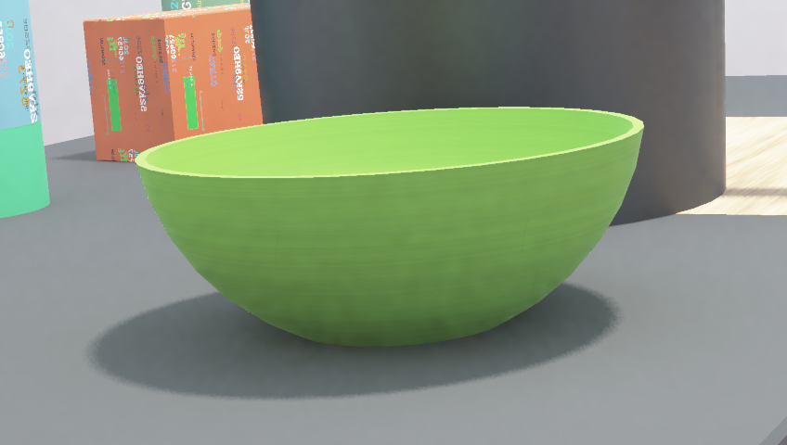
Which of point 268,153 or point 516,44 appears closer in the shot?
point 268,153

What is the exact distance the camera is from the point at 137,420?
409 mm

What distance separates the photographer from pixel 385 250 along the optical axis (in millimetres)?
425

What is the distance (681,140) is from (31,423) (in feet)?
1.03

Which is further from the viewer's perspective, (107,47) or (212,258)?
(107,47)

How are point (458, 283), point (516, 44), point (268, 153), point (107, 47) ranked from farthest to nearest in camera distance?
point (107, 47) → point (516, 44) → point (268, 153) → point (458, 283)

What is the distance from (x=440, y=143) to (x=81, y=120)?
9.913ft

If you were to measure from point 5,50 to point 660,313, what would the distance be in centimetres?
38.1

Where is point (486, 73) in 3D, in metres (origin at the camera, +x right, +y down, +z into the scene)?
(0.034, -0.055, 0.606)

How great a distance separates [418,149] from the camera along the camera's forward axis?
1.828ft

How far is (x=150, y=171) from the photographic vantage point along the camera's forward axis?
0.45m

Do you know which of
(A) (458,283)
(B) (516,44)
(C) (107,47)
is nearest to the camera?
(A) (458,283)

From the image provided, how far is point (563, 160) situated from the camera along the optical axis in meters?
0.43

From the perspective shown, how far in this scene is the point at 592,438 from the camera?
0.37 meters

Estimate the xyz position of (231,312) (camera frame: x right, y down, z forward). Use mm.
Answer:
(-51, 29, 523)

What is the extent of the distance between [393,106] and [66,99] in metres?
2.96

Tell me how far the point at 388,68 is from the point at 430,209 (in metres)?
0.20

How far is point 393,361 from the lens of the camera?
0.45m

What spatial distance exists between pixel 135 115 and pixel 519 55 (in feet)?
1.18

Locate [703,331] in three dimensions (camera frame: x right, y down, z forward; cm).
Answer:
(8.6, 3.0, 45.8)

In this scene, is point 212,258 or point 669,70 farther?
point 669,70

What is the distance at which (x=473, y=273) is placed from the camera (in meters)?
0.44

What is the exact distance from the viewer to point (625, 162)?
0.46 metres
